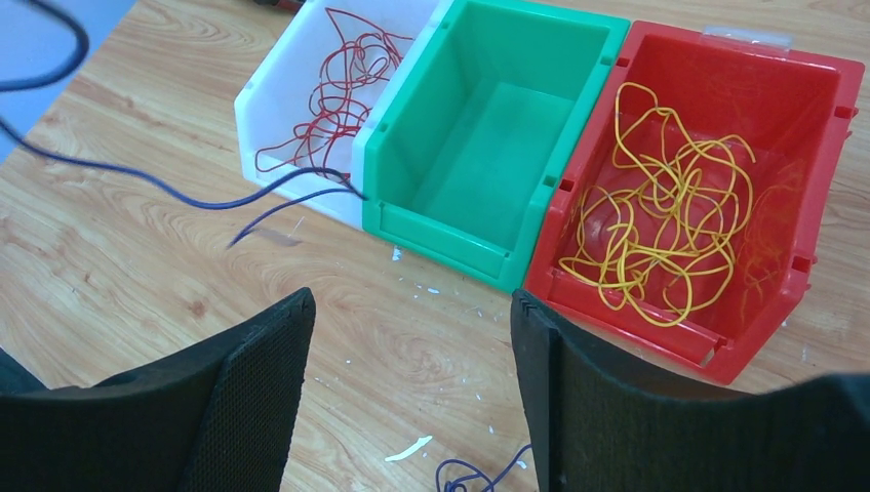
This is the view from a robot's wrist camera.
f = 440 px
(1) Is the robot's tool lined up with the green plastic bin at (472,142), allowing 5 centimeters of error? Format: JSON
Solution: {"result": false}
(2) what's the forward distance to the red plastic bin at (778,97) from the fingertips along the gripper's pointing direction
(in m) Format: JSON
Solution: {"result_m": 0.152}
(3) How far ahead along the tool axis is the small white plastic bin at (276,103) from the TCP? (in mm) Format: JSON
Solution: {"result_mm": 224}
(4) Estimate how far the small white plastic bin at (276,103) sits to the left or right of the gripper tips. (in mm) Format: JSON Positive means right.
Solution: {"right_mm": -115}
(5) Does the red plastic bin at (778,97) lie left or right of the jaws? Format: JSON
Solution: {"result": "right"}
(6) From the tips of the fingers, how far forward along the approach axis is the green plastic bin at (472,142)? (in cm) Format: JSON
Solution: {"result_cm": 21.0}
